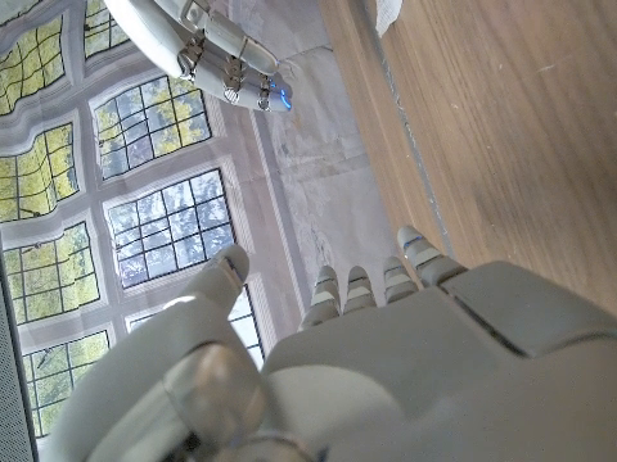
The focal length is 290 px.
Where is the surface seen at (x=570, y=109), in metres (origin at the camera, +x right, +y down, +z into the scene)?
(0.109, -0.046, 0.119)

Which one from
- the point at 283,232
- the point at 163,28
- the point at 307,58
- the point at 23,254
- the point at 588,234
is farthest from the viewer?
the point at 23,254

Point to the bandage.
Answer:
(390, 13)

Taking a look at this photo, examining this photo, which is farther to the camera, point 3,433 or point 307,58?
point 3,433

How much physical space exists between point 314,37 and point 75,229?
65.8cm

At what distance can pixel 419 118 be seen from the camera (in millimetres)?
272

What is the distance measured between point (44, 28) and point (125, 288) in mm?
666

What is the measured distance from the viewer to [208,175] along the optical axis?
601 mm

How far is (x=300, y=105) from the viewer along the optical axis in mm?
604

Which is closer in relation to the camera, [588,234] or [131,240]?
[588,234]

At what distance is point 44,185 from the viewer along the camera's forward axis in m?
0.71

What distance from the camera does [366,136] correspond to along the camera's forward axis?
0.53 metres

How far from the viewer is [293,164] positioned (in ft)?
1.93

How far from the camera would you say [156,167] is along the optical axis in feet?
2.04

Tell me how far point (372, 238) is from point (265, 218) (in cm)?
21.5

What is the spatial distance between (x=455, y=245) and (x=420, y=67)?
0.15 m

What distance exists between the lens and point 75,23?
28.56 inches

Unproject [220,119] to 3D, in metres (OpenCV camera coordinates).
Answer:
(-0.185, -0.215, 0.613)
